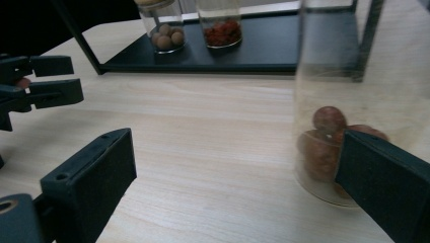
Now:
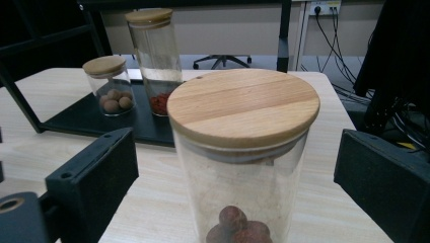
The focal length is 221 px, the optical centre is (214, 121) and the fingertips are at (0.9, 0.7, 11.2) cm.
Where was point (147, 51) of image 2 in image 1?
out of view
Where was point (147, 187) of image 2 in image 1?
[216, 109]
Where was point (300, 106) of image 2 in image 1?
out of view
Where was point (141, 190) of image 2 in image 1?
[210, 112]
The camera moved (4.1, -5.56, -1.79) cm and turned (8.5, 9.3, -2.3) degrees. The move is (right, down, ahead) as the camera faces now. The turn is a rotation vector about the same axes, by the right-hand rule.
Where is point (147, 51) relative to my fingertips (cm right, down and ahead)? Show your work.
Match in image 1: out of view, so can't triangulate
Estimated depth ≈ 31.9 cm
Right of the camera ≈ -9.7 cm
Down from the camera ≈ -10.3 cm
From the fingertips = (right, down, depth) - fingertips = (-9.7, -10.3, 31.9) - (0.9, 0.7, 11.2) = (-10.6, -11.0, 20.7) cm
If I closed now, would that point be between the fingertips? no
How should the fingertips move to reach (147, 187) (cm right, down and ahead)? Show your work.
Match in image 1: (216, 109)
Lens distortion: small
Corrected for the turn = (216, 109) rotated by (-8.5, -9.3, 2.3) degrees = (180, 141)
Parallax in y = 141 - 187 = -46 px
Pixels from centre = 141 - 121 = 20 px
Depth = (focal length * move down - pixels from centre * move ahead) / parallax = (221 * (-5.56) - 20 * (-1.79)) / (-46) = (-1228.76 - (-35.8)) / (-46) = -1192.96 / (-46) = 25.9 cm
Right of the camera = (x - centre x) * depth / focal length = (147 - 214) * 25.9 / 221 = -7.9 cm
Down from the camera = (y - centre y) * depth / focal length = (187 - 121) * 25.9 / 221 = 7.7 cm
From the fingertips = (right, down, depth) - fingertips = (-7.9, 7.7, 25.9) - (0.9, 0.7, 11.2) = (-8.8, 7.0, 14.7) cm
If I closed now, would that point be between the fingertips? no
